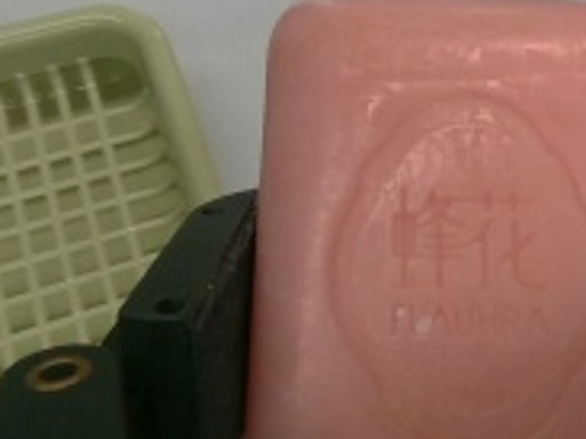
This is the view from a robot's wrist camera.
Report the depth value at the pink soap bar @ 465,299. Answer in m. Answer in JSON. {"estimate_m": 0.077}
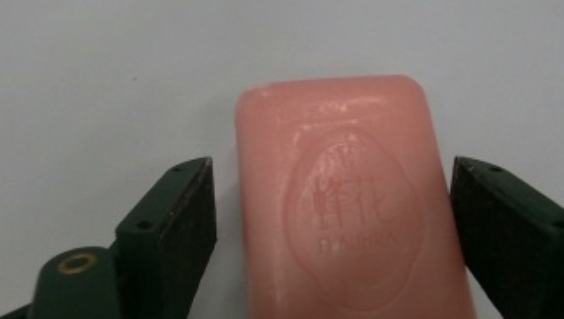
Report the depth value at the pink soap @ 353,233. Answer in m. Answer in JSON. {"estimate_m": 0.089}
